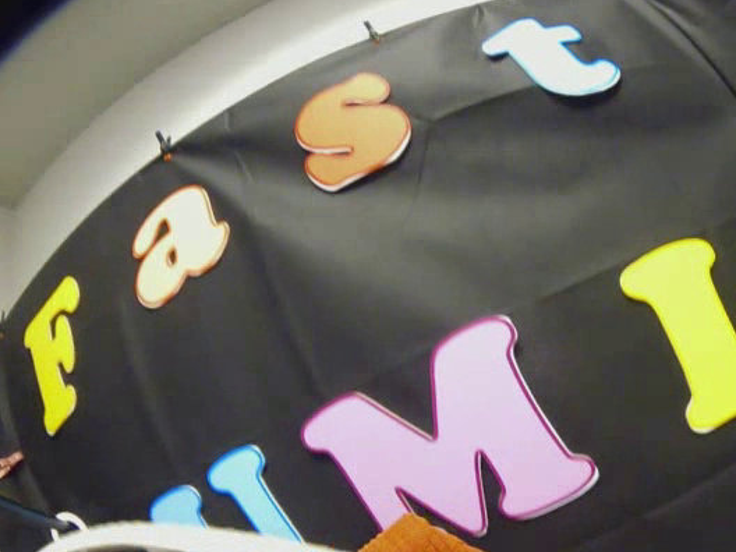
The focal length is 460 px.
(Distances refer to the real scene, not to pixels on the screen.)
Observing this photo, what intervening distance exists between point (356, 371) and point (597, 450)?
342mm

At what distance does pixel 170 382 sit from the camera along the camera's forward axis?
71.0 cm

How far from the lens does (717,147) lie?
0.56 m

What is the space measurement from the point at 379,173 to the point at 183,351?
45.4 cm

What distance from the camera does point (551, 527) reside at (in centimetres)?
43.3

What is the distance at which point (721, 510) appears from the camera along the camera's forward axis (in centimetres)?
36.2

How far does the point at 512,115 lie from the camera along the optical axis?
679 millimetres

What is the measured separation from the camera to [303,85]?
33.80 inches

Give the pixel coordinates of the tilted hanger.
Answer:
(201, 542)

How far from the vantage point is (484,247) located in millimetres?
607

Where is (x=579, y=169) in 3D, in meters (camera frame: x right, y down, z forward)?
(0.297, -0.196, 0.608)

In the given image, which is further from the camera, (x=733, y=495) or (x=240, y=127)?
(x=240, y=127)

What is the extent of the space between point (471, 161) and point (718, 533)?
2.356 feet

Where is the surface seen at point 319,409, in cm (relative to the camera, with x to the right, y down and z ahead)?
(-7.4, 20.1, 60.0)

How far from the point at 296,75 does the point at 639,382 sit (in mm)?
930

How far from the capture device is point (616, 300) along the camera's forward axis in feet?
1.70

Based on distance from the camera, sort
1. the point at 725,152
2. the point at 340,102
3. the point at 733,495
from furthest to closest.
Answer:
the point at 340,102, the point at 725,152, the point at 733,495

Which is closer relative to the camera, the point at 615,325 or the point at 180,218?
the point at 615,325
